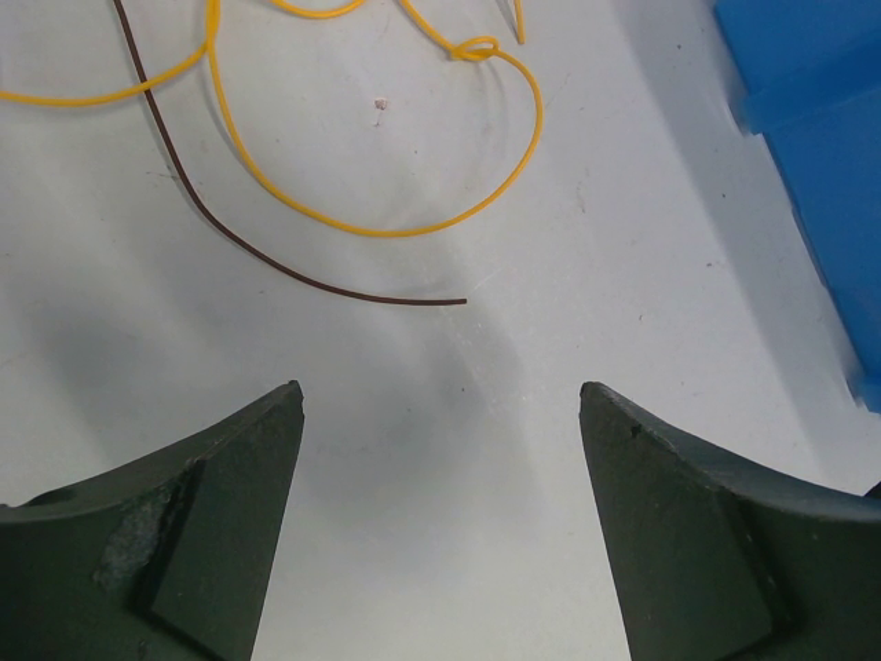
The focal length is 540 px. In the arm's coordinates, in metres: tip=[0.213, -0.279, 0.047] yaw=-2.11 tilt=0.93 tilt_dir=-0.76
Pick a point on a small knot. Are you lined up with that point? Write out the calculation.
Small knot: pixel (472, 51)
Where the gripper would land if lowered straight down: (409, 388)
Offset right in the image ~ 0.021 m
Offset up in the image ~ 0.117 m
Image right, in the arm's axes = (cos(yaw), sin(yaw)) = (cos(-2.11), sin(-2.11)) = (-0.513, -0.858)
Image up, in the arm's axes = (-sin(yaw), cos(yaw)) = (0.858, -0.513)
Move = offset right * image right + offset up * image up = 0.021 * (-0.513, -0.858) + 0.117 * (0.858, -0.513) = (0.090, -0.078) m
Target = tip + move = (0.213, -0.279) + (0.090, -0.078) = (0.303, -0.357) m
Length of the move = sqrt(0.090**2 + (-0.078)**2) = 0.119 m
Lined up (within 0.02 m)? 0.119 >= 0.02, so no
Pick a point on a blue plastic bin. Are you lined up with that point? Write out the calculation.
Blue plastic bin: pixel (805, 54)
Where the gripper would land if lowered straight down: (409, 388)
Offset right in the image ~ 0.139 m
Offset up in the image ~ 0.119 m
Image right, in the arm's axes = (cos(yaw), sin(yaw)) = (cos(-2.11), sin(-2.11)) = (-0.513, -0.858)
Image up, in the arm's axes = (-sin(yaw), cos(yaw)) = (0.858, -0.513)
Move = offset right * image right + offset up * image up = 0.139 * (-0.513, -0.858) + 0.119 * (0.858, -0.513) = (0.031, -0.180) m
Target = tip + move = (0.213, -0.279) + (0.031, -0.180) = (0.244, -0.459) m
Length of the move = sqrt(0.031**2 + (-0.180)**2) = 0.183 m
Lined up (within 0.02 m)? 0.183 >= 0.02, so no
